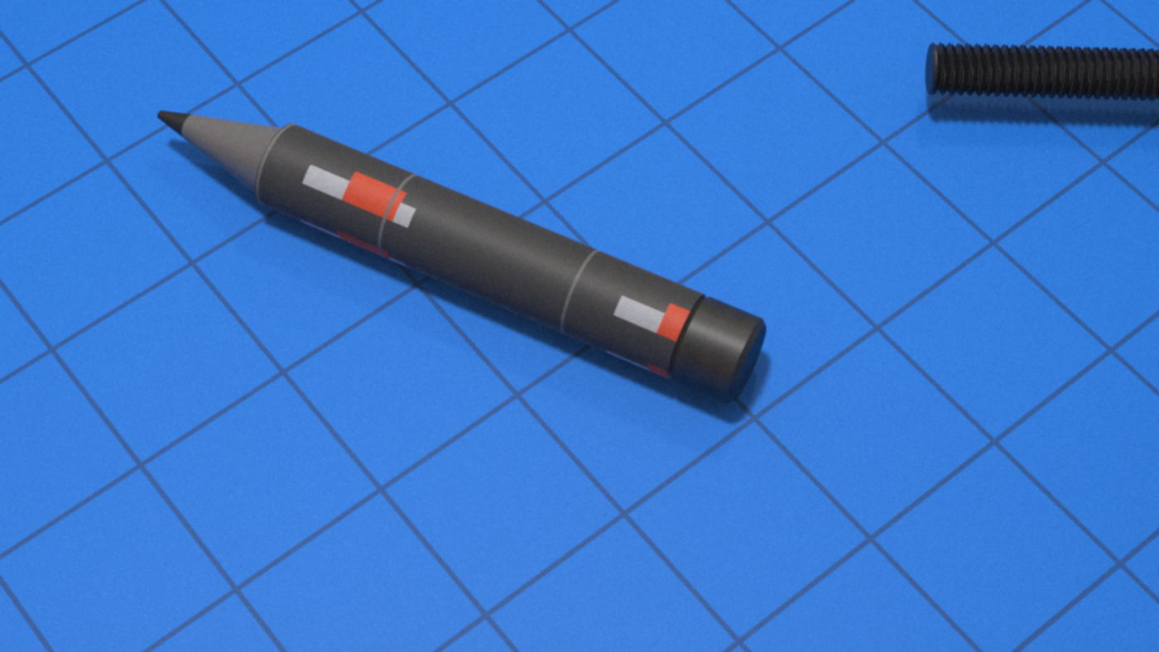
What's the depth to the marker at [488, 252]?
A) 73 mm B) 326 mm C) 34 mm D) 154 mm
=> B
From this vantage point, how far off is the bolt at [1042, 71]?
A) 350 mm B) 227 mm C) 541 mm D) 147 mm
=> A
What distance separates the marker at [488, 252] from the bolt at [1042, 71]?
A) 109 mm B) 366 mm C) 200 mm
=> A
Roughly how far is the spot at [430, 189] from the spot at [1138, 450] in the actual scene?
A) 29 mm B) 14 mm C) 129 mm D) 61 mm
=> C
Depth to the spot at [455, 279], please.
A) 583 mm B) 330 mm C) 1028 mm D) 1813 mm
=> B
